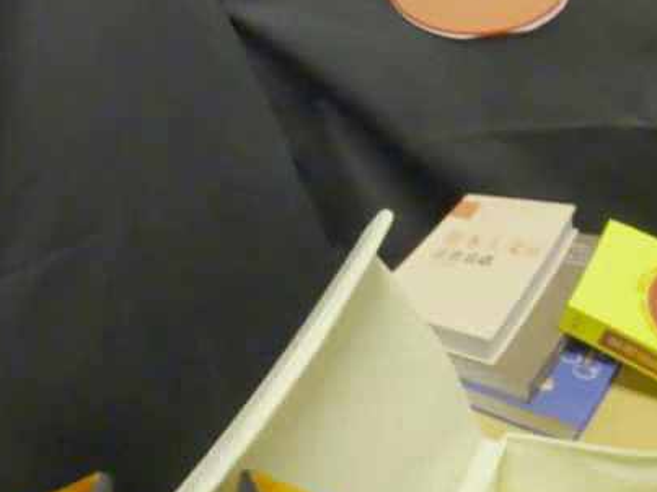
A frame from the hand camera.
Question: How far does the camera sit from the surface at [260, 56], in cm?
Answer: 95.7

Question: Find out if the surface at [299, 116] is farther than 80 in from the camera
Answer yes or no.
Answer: No

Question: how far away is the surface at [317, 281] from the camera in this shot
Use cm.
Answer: 109.2

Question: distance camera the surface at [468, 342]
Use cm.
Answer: 53.6

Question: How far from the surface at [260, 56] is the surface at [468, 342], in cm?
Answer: 73.3

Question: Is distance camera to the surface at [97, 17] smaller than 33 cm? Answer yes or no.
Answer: No

